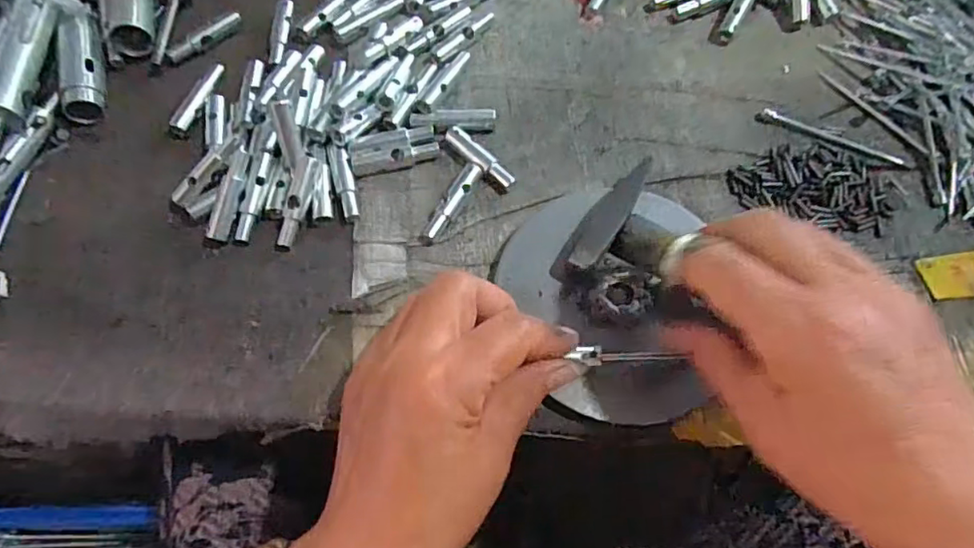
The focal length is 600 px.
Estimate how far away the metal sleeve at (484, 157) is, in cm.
34.7
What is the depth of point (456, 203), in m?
0.331
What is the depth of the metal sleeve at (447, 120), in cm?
36.0
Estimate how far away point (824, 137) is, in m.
0.351
